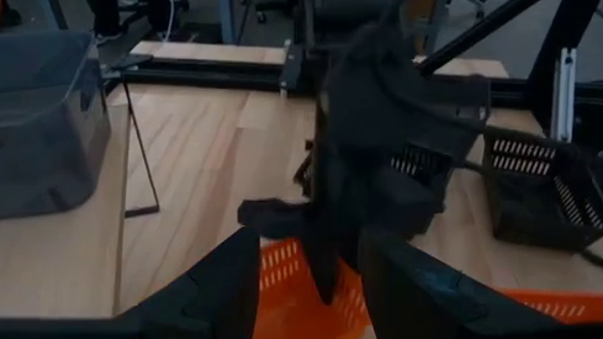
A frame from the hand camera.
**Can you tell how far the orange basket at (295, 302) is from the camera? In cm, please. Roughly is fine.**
Approximately 39 centimetres.

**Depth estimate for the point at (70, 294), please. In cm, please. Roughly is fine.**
It's about 24 centimetres away.

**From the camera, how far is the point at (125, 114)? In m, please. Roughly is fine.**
About 0.38 metres from the camera.

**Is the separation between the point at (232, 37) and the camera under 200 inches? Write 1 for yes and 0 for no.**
1

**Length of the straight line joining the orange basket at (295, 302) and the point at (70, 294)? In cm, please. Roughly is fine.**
Roughly 21 centimetres.

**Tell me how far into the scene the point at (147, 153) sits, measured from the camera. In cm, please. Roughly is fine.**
I'd say 57 centimetres.

